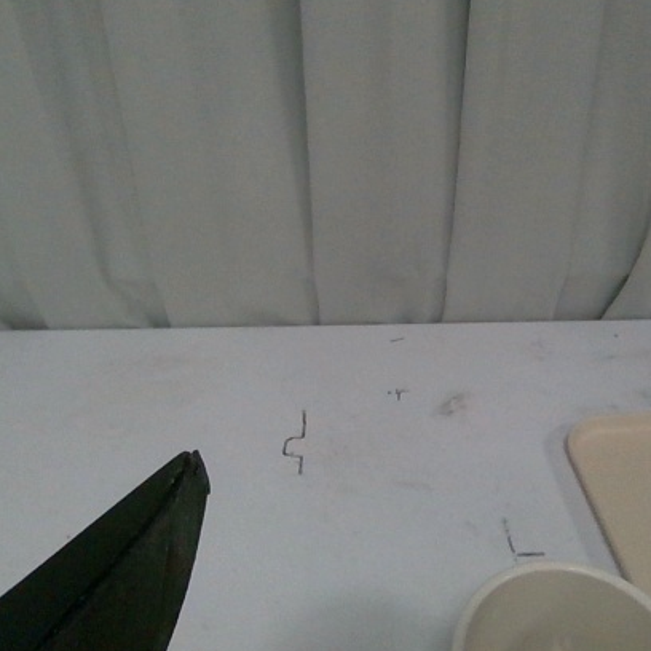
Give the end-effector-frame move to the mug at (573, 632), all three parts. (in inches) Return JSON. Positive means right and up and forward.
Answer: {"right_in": 3.0, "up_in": -8.2, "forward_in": 4.3}
